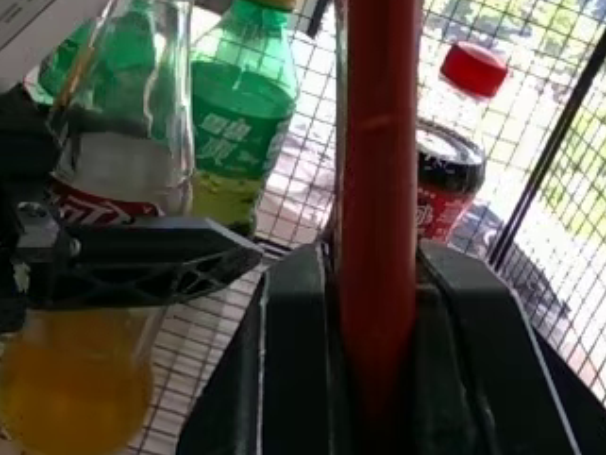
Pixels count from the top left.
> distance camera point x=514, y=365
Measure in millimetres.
68 millimetres.
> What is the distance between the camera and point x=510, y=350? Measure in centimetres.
6.9 centimetres.
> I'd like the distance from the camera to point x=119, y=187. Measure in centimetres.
23.8 centimetres.
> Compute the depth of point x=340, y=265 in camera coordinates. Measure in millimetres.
72 millimetres.
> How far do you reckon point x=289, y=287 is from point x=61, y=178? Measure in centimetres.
17.8 centimetres.
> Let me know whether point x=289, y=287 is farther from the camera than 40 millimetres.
Yes.
